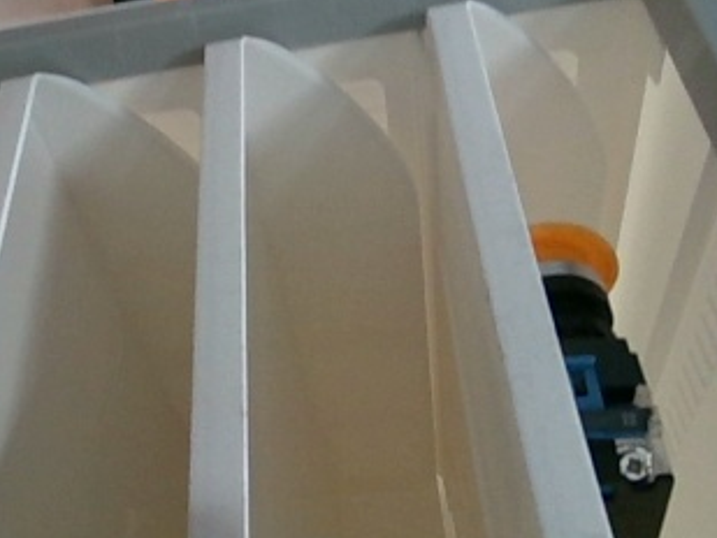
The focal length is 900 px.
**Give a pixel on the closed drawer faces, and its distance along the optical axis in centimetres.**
not in this picture

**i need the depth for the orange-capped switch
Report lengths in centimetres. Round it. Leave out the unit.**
22

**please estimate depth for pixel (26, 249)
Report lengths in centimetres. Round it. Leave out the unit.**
25

